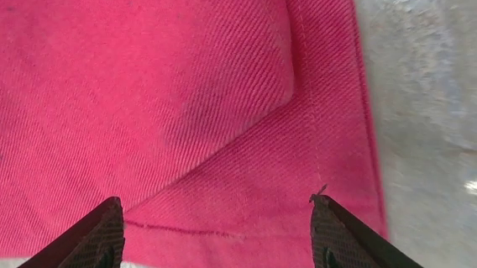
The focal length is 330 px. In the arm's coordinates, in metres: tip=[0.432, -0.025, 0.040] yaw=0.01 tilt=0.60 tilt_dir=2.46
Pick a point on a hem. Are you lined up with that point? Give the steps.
Hem: pixel (192, 236)
Where the gripper would land if lowered straight down: (257, 180)
Offset right in the picture ≈ -0.028 m
Offset up in the picture ≈ -0.029 m
Picture right, in the arm's axes = (cos(yaw), sin(yaw)) = (cos(0.01), sin(0.01)) = (1.000, 0.010)
Picture up, in the arm's axes = (-sin(yaw), cos(yaw)) = (-0.010, 1.000)
Move = offset right × picture right + offset up × picture up = -0.028 × (1.000, 0.010) + (-0.029) × (-0.010, 1.000) = (-0.028, -0.029) m
New position = tip + move = (0.432, -0.025) + (-0.028, -0.029) = (0.404, -0.054) m
Distance to move = √((-0.028)² + (-0.029)²) = 0.040 m
Lined up (within 0.02 m)? 0.040 ≥ 0.02, so no
